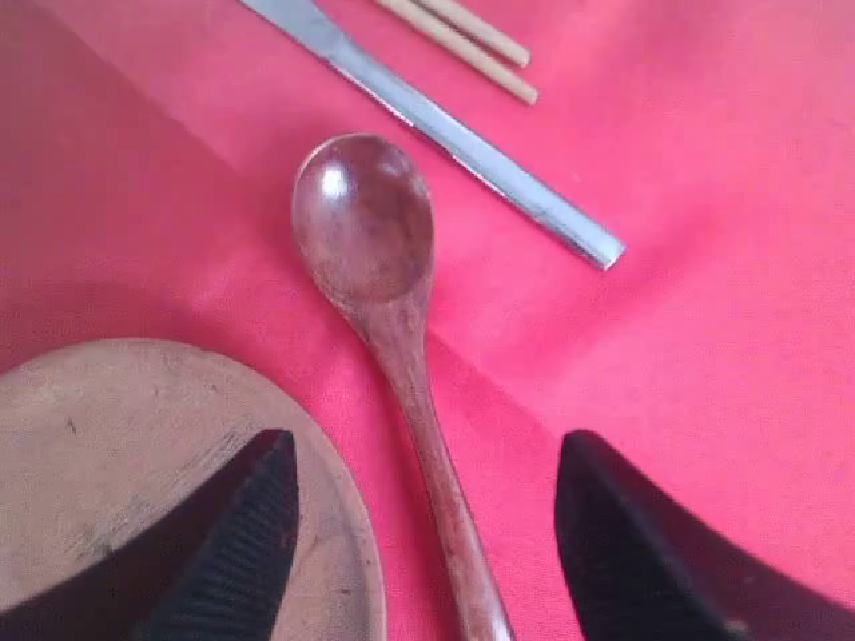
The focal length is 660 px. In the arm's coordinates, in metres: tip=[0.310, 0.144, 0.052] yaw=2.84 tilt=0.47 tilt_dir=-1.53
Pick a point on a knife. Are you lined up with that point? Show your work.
Knife: pixel (298, 19)
Where the gripper would land: (465, 434)
Error right in the picture ≈ -0.056 m
Error up in the picture ≈ 0.130 m
Picture right, in the arm's axes = (cos(yaw), sin(yaw)) = (cos(2.84), sin(2.84)) = (-0.955, 0.297)
Picture up, in the arm's axes = (-sin(yaw), cos(yaw)) = (-0.297, -0.955)
Move = error right × picture right + error up × picture up = -0.056 × (-0.955, 0.297) + 0.130 × (-0.297, -0.955) = (0.015, -0.141) m
Target = tip + move = (0.310, 0.144) + (0.015, -0.141) = (0.325, 0.003) m
Length of the move = √(0.015² + (-0.141)²) = 0.142 m
Lined up (within 0.02 m)? 0.142 ≥ 0.02, so no
